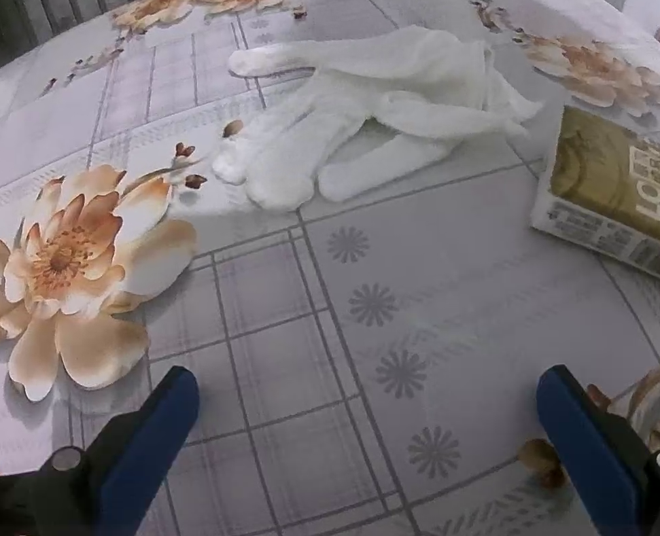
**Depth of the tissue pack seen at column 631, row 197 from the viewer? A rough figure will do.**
12 cm

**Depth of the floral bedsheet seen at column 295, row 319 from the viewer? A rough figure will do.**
14 cm

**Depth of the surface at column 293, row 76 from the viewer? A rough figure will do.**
22 cm

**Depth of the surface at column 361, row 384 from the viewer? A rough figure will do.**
12 cm

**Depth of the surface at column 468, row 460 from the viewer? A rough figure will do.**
11 cm

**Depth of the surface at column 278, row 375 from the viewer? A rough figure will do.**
13 cm

